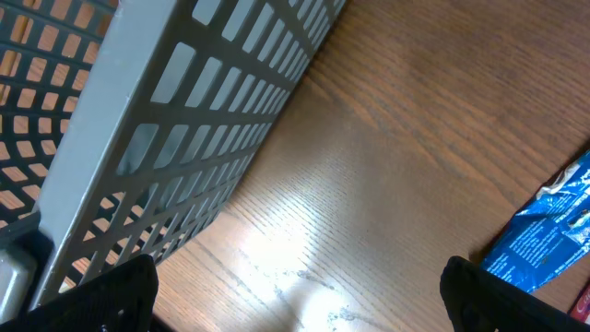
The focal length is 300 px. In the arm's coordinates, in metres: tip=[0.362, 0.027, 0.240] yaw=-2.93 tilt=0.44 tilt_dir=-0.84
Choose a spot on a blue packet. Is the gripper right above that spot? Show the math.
Blue packet: pixel (544, 243)
Going straight down, the gripper lands at: (347, 181)
Gap right in the image ≈ 0.184 m
Gap up in the image ≈ -0.048 m
Image right, in the arm's axes = (cos(yaw), sin(yaw)) = (cos(-2.93), sin(-2.93)) = (-0.978, -0.210)
Image up, in the arm's axes = (-sin(yaw), cos(yaw)) = (0.210, -0.978)
Move = gap right * image right + gap up * image up = 0.184 * (-0.978, -0.210) + (-0.048) * (0.210, -0.978) = (-0.190, 0.008) m
Goal = tip + move = (0.362, 0.027) + (-0.190, 0.008) = (0.172, 0.035) m
Length of the move = sqrt((-0.190)^2 + 0.008^2) = 0.190 m
Lined up (within 0.02 m)? 0.190 >= 0.02, so no
